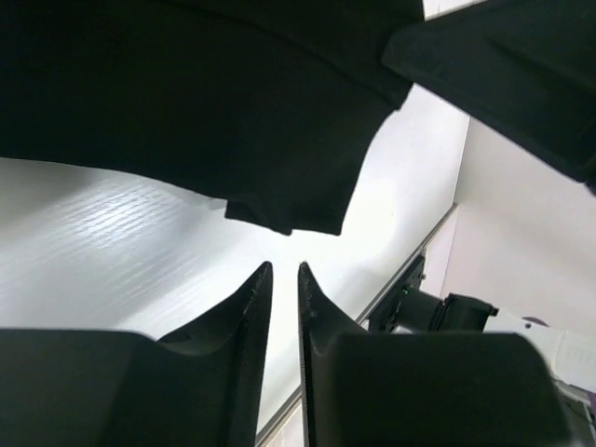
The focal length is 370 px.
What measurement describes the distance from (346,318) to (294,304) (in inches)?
9.25

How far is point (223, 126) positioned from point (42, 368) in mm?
121

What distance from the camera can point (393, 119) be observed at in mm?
374

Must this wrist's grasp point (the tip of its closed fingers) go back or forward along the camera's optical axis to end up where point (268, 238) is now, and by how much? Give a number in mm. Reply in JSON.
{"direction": "forward", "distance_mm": 113}

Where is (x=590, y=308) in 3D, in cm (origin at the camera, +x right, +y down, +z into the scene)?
(54.6, 16.2, 67.1)

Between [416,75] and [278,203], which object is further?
[278,203]

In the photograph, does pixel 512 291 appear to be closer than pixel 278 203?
No

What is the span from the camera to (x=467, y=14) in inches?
4.68

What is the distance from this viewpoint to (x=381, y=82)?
137 millimetres

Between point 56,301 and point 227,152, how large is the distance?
9.8cm

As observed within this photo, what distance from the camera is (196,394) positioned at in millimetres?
52

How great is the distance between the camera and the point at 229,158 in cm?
14.7

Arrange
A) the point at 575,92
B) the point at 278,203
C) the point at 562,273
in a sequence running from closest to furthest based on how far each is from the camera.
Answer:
the point at 575,92 → the point at 278,203 → the point at 562,273

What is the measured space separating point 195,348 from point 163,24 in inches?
4.47

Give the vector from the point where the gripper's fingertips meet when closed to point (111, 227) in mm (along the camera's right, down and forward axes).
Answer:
(-79, -14, 16)

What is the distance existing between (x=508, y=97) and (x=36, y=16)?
155 mm

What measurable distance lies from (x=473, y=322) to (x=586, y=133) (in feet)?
1.322

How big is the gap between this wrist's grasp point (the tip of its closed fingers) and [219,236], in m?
0.084

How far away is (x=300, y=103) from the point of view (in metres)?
0.141

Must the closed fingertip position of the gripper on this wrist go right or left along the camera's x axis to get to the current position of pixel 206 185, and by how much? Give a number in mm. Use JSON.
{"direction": "left", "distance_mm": 31}

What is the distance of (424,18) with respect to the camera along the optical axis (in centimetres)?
13.1

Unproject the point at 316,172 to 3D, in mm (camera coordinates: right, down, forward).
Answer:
(8, -21, 153)

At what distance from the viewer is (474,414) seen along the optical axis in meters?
0.029

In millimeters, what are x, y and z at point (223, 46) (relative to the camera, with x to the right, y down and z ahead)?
(-27, -64, 132)

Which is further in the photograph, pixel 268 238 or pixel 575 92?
pixel 268 238

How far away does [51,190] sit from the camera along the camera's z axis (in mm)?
142

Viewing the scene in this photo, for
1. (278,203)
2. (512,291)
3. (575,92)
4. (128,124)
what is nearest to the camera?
(575,92)
